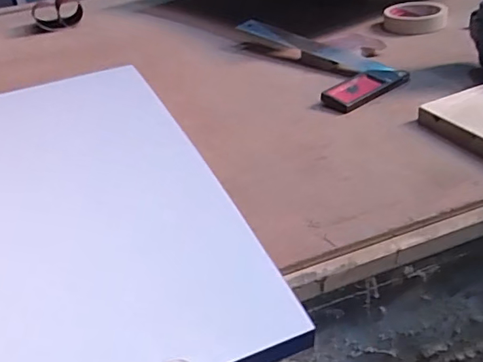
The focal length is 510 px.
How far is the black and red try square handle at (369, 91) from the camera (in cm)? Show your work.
Opposite edges: (328, 108), (403, 70)
Physical span ≈ 10.1 cm
Apparent span = √((403 − 328)² + (108 − 70)²) = 84 px
Distance from the camera = focal length × physical span / apparent span = 510 × 10.1 / 84 = 61.3 cm
